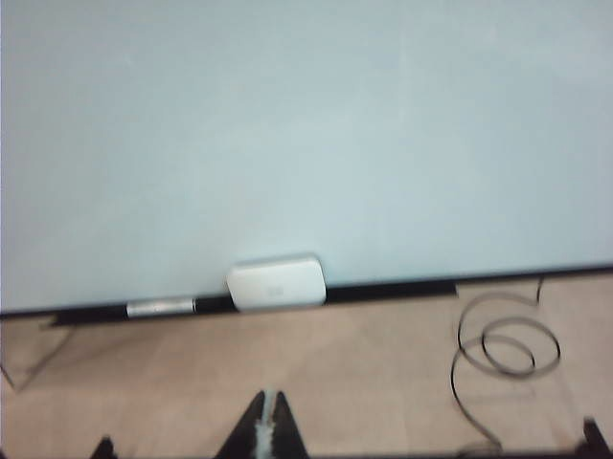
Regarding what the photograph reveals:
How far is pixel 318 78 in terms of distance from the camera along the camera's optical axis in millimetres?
476

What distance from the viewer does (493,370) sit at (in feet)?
4.223

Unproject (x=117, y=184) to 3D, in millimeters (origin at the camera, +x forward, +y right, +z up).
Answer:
(569, -253, 57)

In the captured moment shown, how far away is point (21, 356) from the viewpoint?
72.98 inches

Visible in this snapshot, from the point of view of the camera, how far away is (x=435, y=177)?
50.8cm

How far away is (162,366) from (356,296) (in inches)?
50.06

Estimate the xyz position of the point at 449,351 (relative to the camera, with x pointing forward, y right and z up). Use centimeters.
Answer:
(139.0, 43.8, -39.3)

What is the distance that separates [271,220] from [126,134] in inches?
8.08

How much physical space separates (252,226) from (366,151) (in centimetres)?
17.7

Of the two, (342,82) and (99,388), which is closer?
(342,82)

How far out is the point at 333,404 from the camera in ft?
4.224

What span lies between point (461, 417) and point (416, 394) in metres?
0.139

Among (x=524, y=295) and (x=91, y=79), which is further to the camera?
(x=524, y=295)

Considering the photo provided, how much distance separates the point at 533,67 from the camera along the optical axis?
44.4cm

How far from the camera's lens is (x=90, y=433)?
1.377 metres

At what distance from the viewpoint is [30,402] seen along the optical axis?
1572mm
